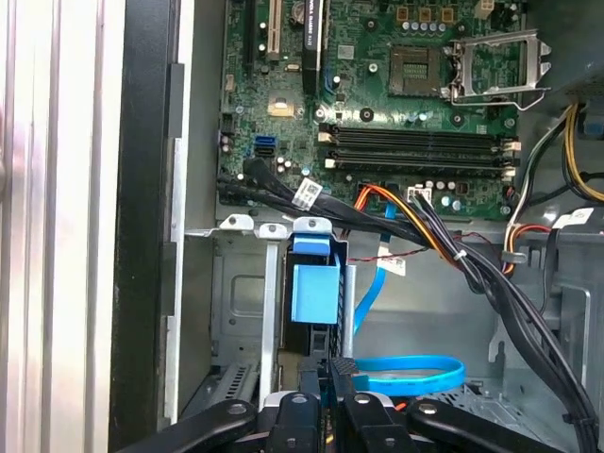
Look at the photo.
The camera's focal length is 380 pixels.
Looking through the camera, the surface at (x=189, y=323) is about 25 cm away.
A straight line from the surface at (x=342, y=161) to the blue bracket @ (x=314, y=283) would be 13 cm long.
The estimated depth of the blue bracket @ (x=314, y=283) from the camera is 17 cm.
